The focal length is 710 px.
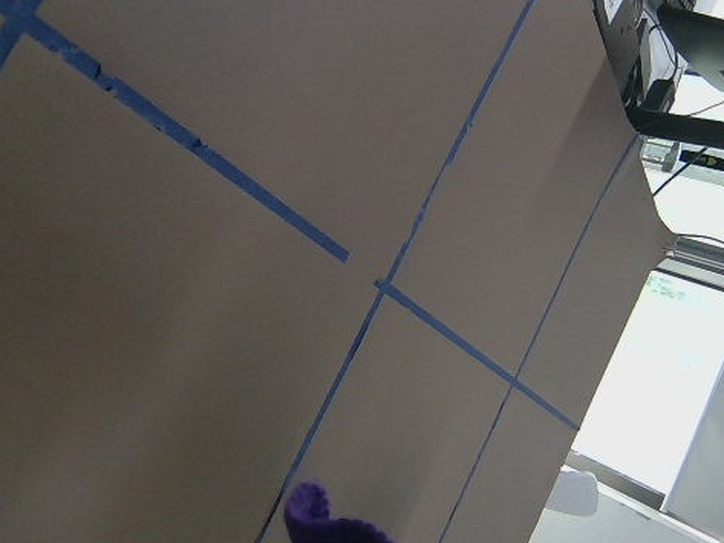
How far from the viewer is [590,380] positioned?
1.28 metres

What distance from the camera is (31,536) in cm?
43.3

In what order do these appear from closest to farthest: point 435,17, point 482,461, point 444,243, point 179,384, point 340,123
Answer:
point 179,384, point 340,123, point 435,17, point 444,243, point 482,461

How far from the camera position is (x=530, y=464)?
3.810 feet

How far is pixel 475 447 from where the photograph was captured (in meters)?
0.96

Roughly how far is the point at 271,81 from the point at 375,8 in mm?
113

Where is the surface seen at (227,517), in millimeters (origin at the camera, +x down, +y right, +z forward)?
(201, -110, 581)

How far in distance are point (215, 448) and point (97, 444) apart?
0.360 ft

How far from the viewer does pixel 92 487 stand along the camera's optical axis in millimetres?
459

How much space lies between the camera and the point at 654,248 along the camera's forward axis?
1.33 metres

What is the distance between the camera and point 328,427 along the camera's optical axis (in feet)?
2.15

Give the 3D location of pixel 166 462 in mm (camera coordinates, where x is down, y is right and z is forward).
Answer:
(136, -139, 505)

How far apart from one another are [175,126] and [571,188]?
0.64 meters

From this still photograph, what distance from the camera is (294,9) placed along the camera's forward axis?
46.4cm

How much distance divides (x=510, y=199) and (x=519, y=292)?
15.3cm

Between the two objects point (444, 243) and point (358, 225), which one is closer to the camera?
point (358, 225)

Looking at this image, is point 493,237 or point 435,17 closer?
point 435,17

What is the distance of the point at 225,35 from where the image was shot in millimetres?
428

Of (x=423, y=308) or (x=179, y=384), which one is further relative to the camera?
(x=423, y=308)

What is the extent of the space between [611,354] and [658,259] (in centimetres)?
21.1

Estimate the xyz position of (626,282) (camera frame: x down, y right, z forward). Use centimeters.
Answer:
(1.9, 46.5, 126.0)

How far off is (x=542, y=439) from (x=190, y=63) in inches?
37.04

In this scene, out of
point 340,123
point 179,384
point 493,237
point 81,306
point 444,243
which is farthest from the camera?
point 493,237
